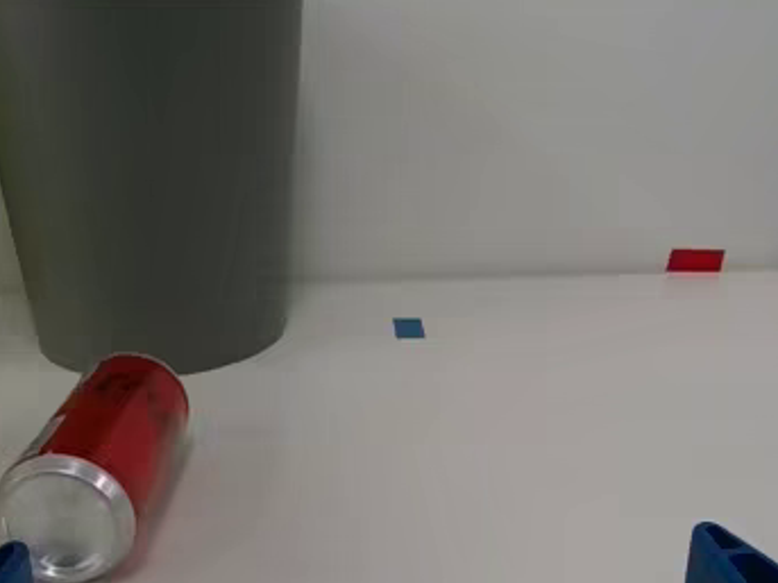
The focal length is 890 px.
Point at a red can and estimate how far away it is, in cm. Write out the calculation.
Location: (100, 463)
Edges: (43, 426), (150, 514)
Apparent size = √((150 - 43)² + (514 - 426)²) = 139 px
Physical size ≈ 5.2 cm
Depth = focal length · physical size / apparent size = 890 · 5.2 / 139 = 33.3 cm
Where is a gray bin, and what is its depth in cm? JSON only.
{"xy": [132, 155], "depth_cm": 46.4}
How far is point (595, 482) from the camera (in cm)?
40.0
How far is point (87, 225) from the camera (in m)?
0.48
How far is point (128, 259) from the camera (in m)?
0.49
